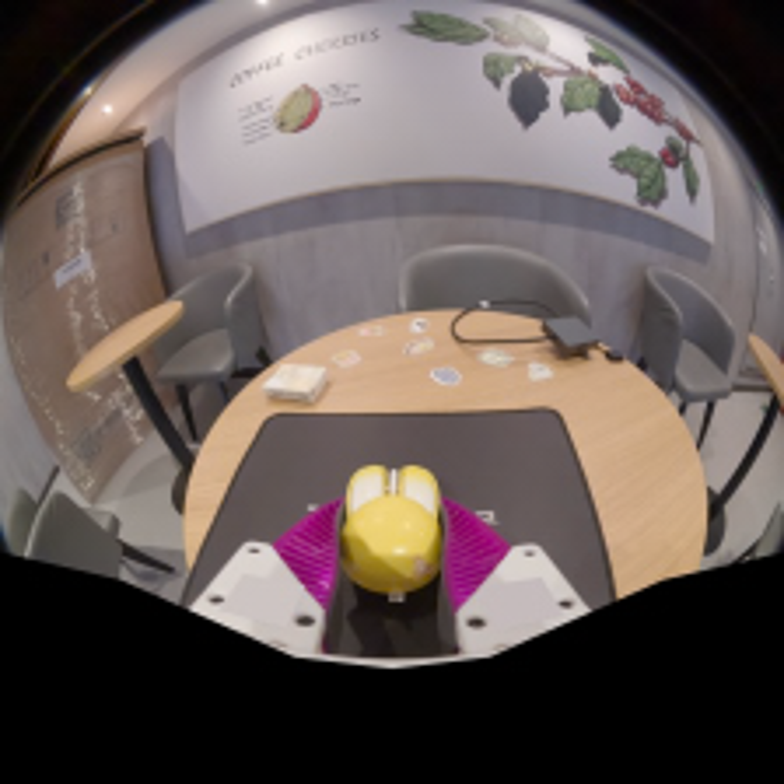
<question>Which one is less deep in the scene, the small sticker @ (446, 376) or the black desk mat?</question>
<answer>black desk mat</answer>
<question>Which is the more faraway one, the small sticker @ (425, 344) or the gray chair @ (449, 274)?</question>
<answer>gray chair</answer>
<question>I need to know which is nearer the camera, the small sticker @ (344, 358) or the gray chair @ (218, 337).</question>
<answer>small sticker</answer>
